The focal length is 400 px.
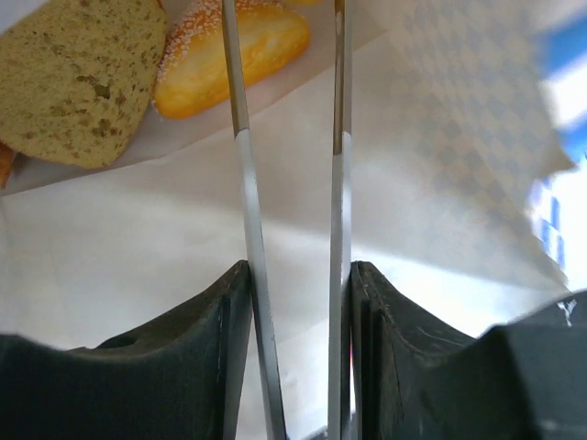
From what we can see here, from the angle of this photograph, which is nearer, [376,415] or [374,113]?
[376,415]

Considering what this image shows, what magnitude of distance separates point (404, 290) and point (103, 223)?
21.8 cm

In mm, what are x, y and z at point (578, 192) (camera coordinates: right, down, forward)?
(221, -21, 289)

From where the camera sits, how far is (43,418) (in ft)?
0.130

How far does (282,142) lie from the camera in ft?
0.960

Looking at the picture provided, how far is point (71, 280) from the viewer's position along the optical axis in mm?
283

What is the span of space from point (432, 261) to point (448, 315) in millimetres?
41

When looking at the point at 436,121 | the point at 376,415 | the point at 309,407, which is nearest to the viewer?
the point at 376,415

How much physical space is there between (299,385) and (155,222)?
15.1 centimetres

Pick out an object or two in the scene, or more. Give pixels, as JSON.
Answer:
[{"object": "brown toast-like slice", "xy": [64, 77]}]

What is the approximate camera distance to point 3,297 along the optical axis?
0.282 m

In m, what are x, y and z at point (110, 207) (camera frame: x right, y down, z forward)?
(-0.127, -0.009, 0.287)

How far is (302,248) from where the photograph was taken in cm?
28.7

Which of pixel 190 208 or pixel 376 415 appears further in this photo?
pixel 190 208

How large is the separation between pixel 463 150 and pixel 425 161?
0.031 metres

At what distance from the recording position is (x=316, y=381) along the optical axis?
0.889 feet

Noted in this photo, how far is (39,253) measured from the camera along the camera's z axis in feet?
0.933

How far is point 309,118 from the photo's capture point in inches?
11.57
